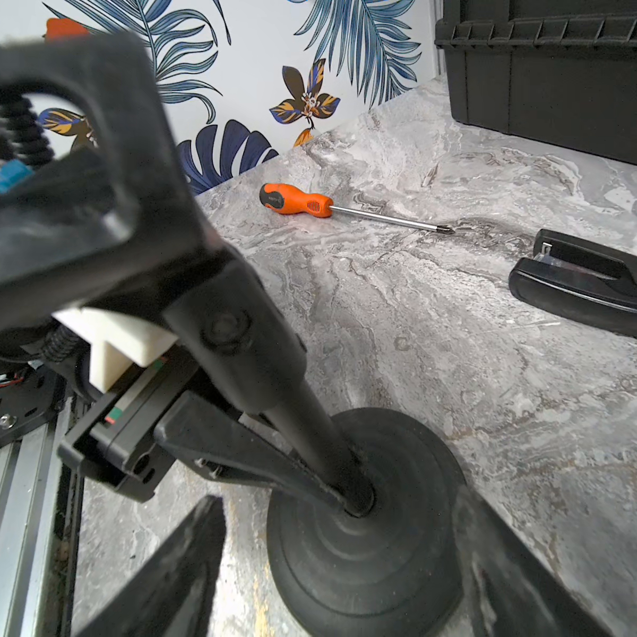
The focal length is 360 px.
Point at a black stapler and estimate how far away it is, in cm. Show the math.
Position in the image: (579, 280)
Edge pixels: (598, 327), (622, 252)
Apparent span = sqrt((622 - 598)^2 + (327 - 252)^2) = 79 px
True span: about 4.9 cm
Distance from the camera = focal length * true span / apparent span = 360 * 4.9 / 79 = 22.3 cm
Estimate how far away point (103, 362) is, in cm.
13.2
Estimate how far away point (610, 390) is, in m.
0.21
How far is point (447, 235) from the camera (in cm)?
34.4
